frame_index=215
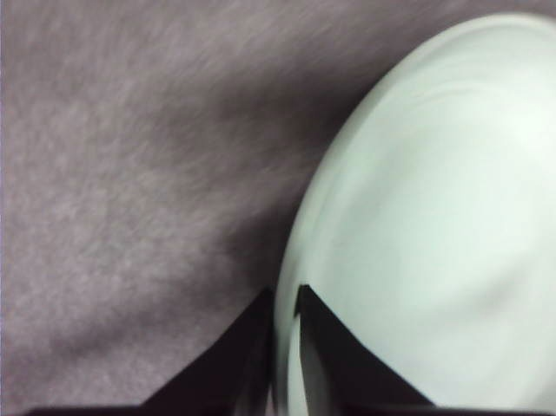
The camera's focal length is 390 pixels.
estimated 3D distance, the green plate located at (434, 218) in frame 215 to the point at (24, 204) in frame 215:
14.1 centimetres
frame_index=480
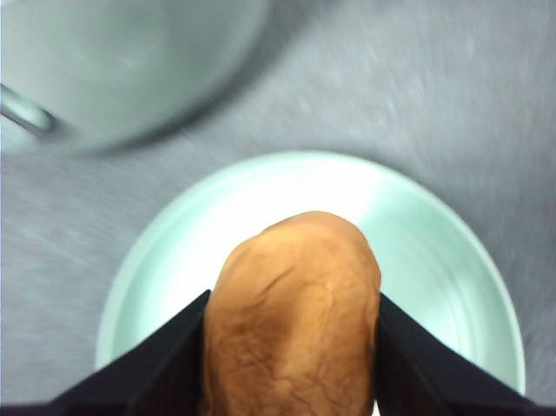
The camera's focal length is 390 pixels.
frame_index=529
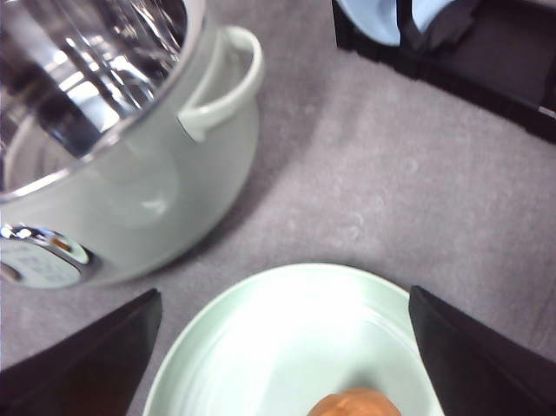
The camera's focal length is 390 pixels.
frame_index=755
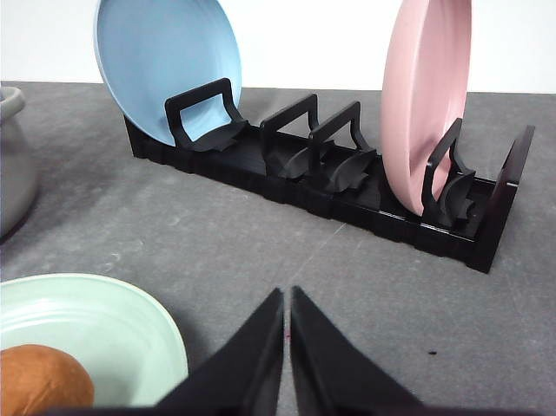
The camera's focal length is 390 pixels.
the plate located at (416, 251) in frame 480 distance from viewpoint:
21.1 centimetres
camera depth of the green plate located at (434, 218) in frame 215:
15.8 centimetres
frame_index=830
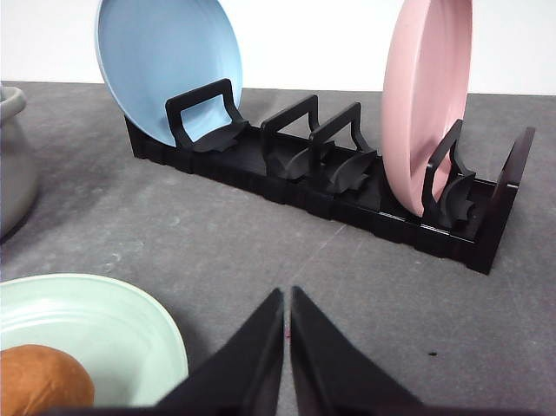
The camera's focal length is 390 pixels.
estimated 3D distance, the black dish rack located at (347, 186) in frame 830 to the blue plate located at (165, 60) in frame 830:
26.0 centimetres
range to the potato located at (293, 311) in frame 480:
9.0 centimetres
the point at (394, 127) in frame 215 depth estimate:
13.5 centimetres
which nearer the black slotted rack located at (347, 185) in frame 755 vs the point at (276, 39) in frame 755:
the black slotted rack located at (347, 185) in frame 755
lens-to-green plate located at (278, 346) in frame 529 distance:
26.3 centimetres
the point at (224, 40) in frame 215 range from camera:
11.9 centimetres
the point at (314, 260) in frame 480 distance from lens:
9.5 centimetres
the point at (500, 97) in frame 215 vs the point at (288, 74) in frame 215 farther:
the point at (500, 97) in frame 215
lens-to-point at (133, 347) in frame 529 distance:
10.4 centimetres
